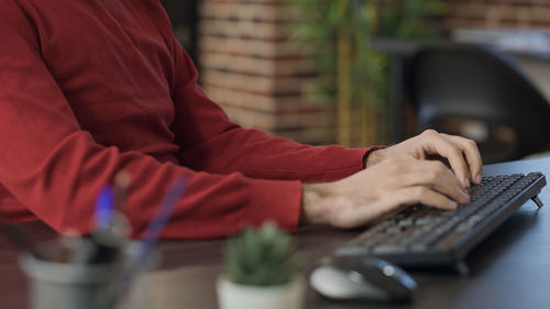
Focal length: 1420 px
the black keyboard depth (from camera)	1.6 m
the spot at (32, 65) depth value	1.7 m
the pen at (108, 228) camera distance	1.2 m
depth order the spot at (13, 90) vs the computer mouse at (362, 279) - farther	the spot at (13, 90)
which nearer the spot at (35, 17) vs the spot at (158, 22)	the spot at (35, 17)
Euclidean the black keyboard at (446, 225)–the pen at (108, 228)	0.5 m
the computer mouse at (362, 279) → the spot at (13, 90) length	0.5 m
